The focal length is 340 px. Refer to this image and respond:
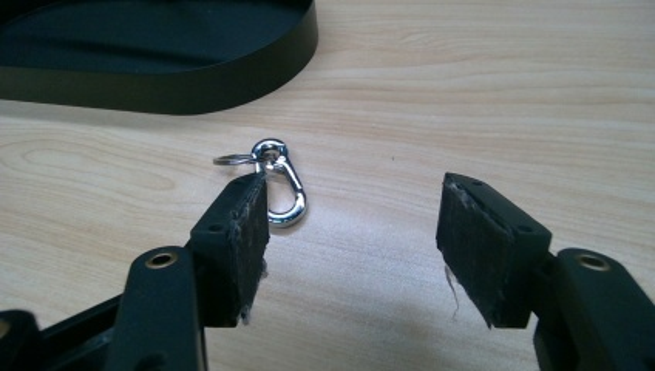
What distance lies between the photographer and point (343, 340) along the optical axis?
118mm

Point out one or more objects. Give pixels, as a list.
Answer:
- snap-hook keyring (277,180)

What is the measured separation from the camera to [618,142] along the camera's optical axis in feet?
0.53

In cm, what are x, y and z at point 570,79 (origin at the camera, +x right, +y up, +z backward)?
(14.1, 6.2, -19.2)

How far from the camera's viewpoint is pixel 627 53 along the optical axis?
203mm

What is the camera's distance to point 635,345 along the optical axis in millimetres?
48

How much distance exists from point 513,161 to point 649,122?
7.6 centimetres

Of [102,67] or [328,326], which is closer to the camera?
[328,326]

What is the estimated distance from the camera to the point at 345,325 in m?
0.12

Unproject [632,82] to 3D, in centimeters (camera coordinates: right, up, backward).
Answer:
(17.2, 5.8, -18.7)

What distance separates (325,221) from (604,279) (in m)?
0.10

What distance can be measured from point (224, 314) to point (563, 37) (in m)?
0.26

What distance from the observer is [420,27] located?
0.24 meters

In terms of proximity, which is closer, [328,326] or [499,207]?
[499,207]

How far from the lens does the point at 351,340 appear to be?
0.12 metres

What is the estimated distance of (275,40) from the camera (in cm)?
18.7

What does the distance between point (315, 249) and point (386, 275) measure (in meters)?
0.03

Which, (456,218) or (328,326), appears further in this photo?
(328,326)
